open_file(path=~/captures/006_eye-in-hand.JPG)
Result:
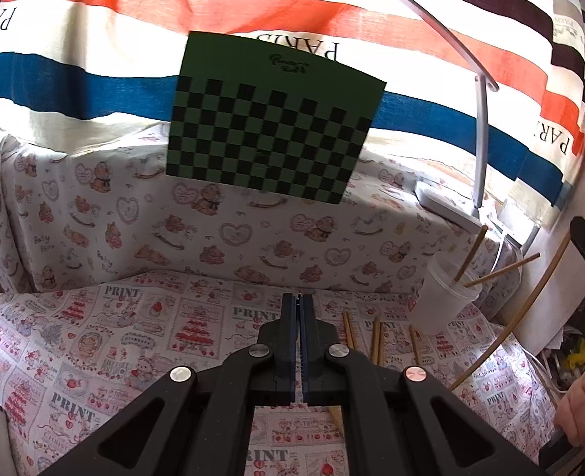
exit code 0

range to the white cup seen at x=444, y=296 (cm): 28.5
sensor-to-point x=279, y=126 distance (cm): 19.5
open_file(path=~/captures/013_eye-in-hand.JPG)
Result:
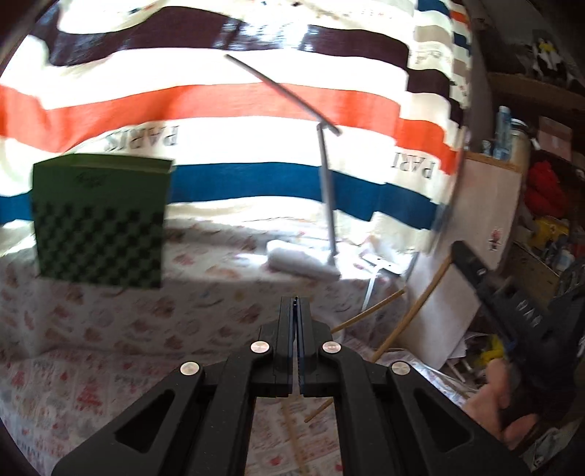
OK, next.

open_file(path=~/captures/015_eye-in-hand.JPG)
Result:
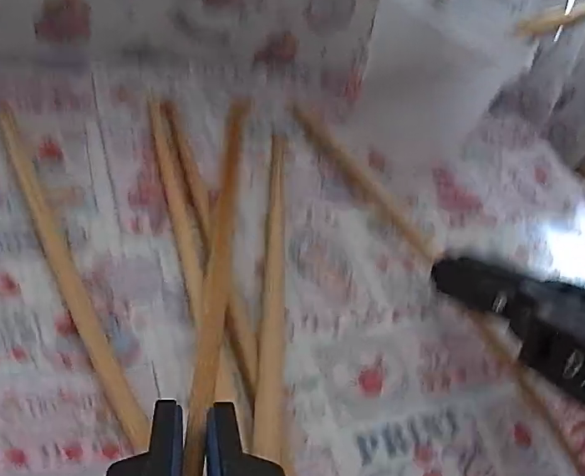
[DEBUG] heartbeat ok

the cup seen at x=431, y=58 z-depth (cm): 24.9
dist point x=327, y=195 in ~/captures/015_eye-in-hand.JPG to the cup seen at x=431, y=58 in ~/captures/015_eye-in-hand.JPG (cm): 9.1
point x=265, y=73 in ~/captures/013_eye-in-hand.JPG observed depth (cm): 28.5
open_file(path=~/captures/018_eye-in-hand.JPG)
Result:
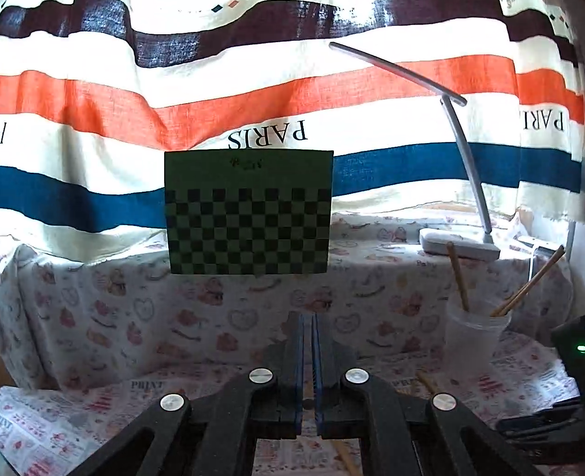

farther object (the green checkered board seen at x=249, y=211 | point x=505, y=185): point x=505, y=185
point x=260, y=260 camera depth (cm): 30.0
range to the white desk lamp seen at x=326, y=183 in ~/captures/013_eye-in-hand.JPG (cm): 34.3
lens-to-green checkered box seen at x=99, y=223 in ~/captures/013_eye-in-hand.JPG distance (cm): 16.0
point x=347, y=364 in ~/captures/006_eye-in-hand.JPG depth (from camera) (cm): 7.1
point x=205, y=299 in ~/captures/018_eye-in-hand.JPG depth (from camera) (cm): 32.7
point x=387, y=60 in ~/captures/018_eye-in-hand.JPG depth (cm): 37.3
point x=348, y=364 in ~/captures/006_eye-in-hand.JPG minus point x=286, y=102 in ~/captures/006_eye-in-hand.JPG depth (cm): -11.2
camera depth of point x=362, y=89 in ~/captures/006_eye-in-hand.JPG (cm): 18.1
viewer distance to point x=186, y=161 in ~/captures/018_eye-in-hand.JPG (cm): 26.4
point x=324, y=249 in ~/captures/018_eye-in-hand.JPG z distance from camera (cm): 30.3
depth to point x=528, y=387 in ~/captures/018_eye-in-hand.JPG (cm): 24.9
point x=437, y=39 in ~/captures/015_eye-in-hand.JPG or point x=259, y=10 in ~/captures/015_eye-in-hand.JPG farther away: point x=259, y=10 in ~/captures/015_eye-in-hand.JPG
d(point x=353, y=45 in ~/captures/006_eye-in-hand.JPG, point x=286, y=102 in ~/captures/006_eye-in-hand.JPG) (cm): 21.8
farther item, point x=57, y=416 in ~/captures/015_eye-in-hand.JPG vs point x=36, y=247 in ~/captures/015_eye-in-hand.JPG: point x=36, y=247 in ~/captures/015_eye-in-hand.JPG
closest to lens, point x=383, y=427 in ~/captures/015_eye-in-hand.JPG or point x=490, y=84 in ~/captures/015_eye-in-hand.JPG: point x=383, y=427 in ~/captures/015_eye-in-hand.JPG
